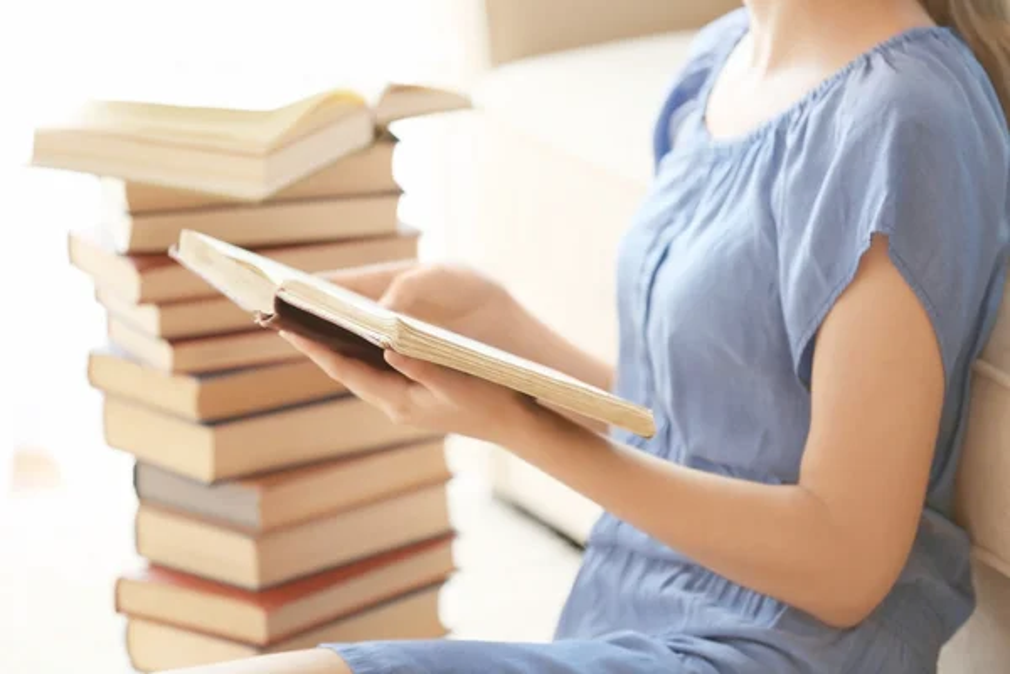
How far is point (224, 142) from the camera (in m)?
2.002
